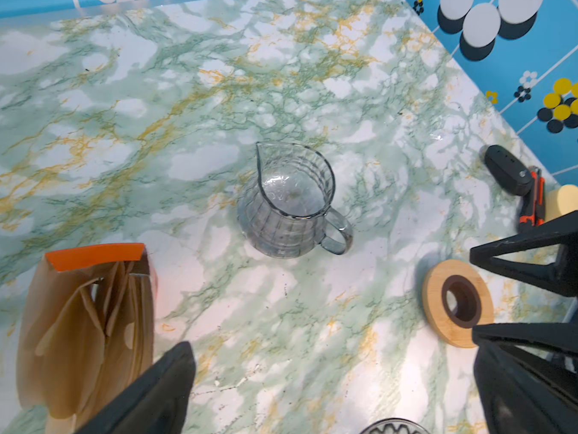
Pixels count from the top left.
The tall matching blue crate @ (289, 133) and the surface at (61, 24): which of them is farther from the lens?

not in the image

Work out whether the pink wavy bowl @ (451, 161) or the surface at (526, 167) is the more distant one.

not found

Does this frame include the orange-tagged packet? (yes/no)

yes

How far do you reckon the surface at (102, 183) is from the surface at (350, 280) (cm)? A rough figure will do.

30 cm

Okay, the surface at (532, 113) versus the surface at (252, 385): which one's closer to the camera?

the surface at (252, 385)

